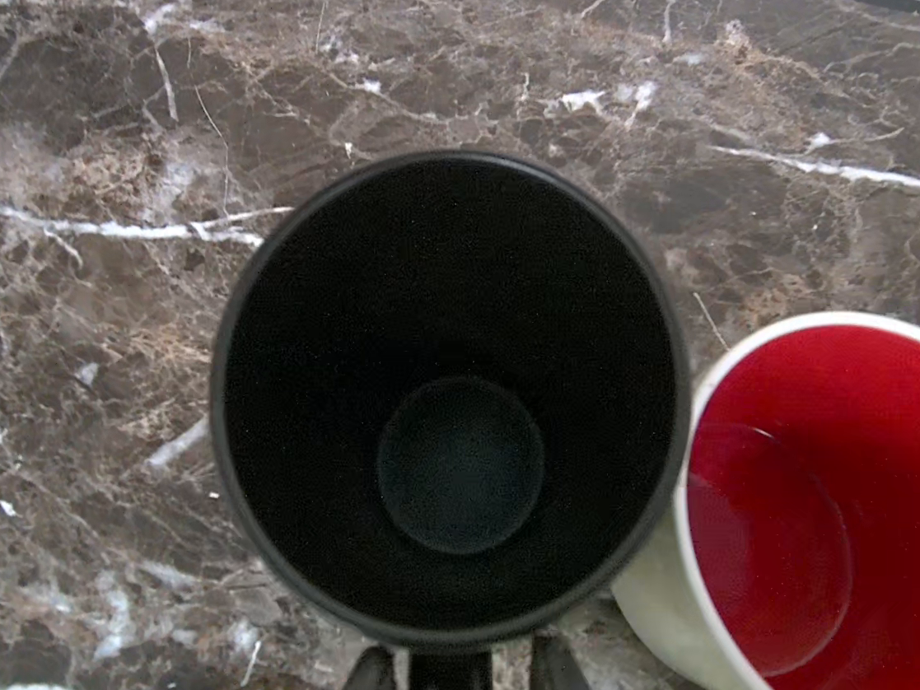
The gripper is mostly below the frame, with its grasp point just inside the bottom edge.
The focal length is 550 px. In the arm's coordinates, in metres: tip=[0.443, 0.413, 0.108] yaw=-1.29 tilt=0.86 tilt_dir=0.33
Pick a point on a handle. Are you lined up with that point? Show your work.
Handle: pixel (451, 679)
Going straight down, the gripper lands at: (461, 663)
Gap right in the picture ≈ -0.002 m
Gap up in the picture ≈ -0.003 m
Picture right, in the arm's axes = (cos(yaw), sin(yaw)) = (cos(-1.29), sin(-1.29)) = (0.277, -0.961)
Picture up, in the arm's axes = (-sin(yaw), cos(yaw)) = (0.961, 0.277)
Move = gap right × picture right + gap up × picture up = -0.002 × (0.277, -0.961) + (-0.003) × (0.961, 0.277) = (-0.003, 0.001) m
New position = tip + move = (0.443, 0.413) + (-0.003, 0.001) = (0.440, 0.414) m
Length of the move = √((-0.003)² + 0.001²) = 0.003 m
Lined up (within 0.02 m)? 0.003 < 0.02, so yes
